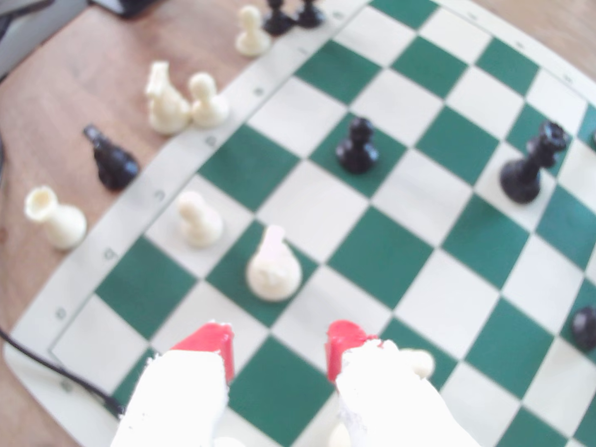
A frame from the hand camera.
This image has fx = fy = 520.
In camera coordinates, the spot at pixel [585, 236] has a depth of 20.9 cm.
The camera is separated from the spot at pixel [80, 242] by 20.9 cm.
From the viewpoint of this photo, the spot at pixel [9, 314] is 19.9 cm away.
